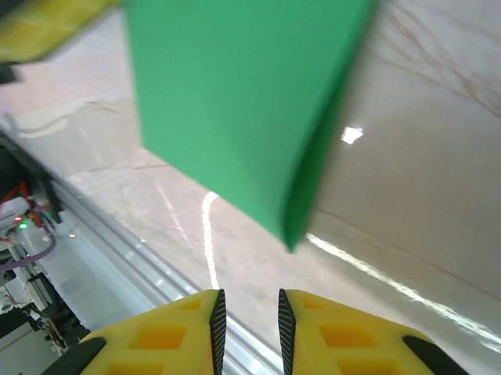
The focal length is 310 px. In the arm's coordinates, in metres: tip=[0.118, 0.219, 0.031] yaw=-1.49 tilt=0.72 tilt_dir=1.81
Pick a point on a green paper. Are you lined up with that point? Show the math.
Green paper: at (239, 77)
Going straight down, the gripper lands at: (299, 256)
Gap right in the image ≈ -0.025 m
Gap up in the image ≈ 0.058 m
Image right, in the arm's axes = (cos(yaw), sin(yaw)) = (cos(-1.49), sin(-1.49)) = (0.081, -0.997)
Image up, in the arm's axes = (-sin(yaw), cos(yaw)) = (0.997, 0.081)
Move = gap right × image right + gap up × image up = -0.025 × (0.081, -0.997) + 0.058 × (0.997, 0.081) = (0.056, 0.030) m
Goal = tip + move = (0.118, 0.219) + (0.056, 0.030) = (0.174, 0.249) m
Distance to move = √(0.056² + 0.030²) = 0.064 m
Lined up (within 0.02 m)? 0.064 ≥ 0.02, so no
